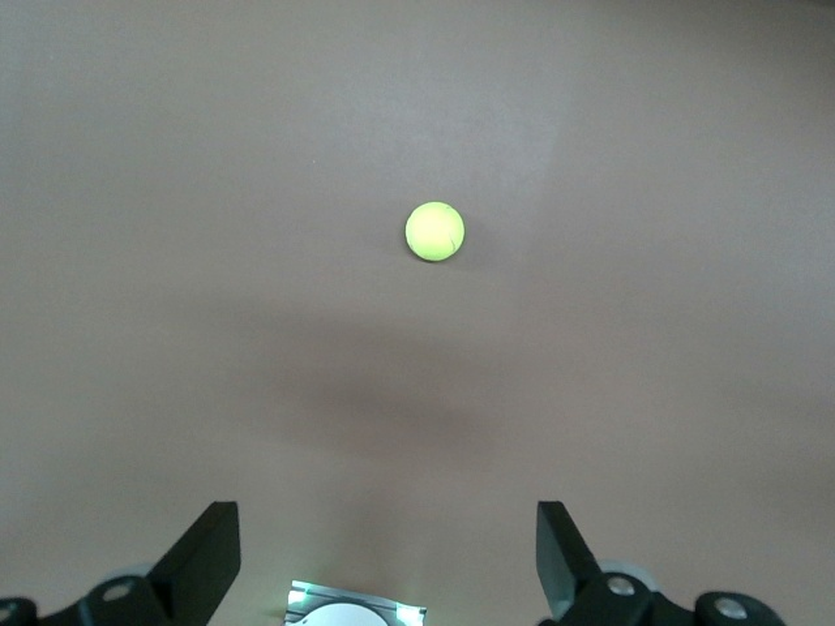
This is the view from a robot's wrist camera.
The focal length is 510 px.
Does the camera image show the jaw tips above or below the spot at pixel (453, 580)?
The jaw tips appear above the spot at pixel (453, 580) in the camera image.
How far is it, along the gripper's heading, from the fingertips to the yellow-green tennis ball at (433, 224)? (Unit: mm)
Roughly 404 mm.
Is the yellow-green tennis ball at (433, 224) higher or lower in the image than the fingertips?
In the image, the yellow-green tennis ball at (433, 224) appears higher than the fingertips.
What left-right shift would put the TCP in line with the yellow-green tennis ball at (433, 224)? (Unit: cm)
Looks like 2.3 cm right.
